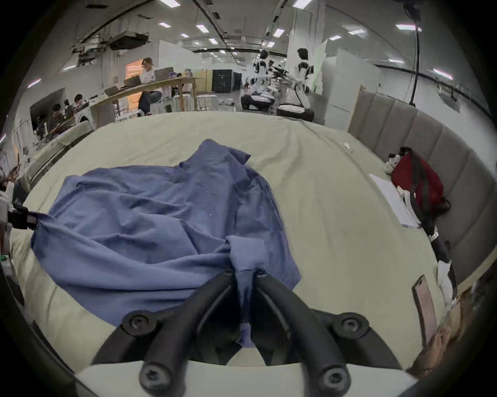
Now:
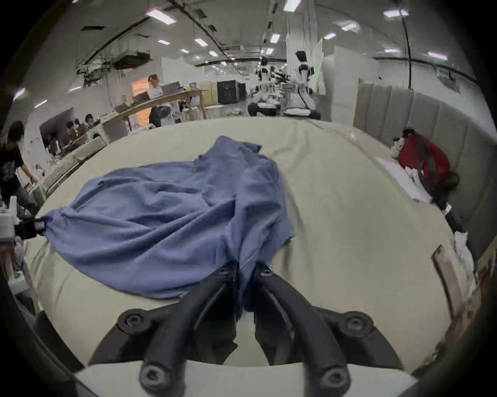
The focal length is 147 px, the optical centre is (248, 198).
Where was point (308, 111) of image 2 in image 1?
[302, 109]
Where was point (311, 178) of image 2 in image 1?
[300, 199]
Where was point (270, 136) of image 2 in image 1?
[260, 141]
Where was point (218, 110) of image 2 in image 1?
[210, 99]
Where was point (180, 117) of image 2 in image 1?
[170, 104]
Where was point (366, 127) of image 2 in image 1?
[361, 136]
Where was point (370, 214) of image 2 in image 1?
[356, 246]
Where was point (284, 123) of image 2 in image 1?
[278, 125]
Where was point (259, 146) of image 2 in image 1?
[248, 156]
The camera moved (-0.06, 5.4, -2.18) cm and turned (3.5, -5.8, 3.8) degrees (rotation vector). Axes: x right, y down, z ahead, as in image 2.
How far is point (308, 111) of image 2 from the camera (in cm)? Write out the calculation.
Match in image 1: (302, 109)
Lens distortion: too large to triangulate
Depth ~ 228.8 cm
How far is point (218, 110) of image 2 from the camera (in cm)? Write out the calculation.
Match in image 1: (210, 99)
Lens distortion: too large to triangulate
Depth ~ 205.3 cm
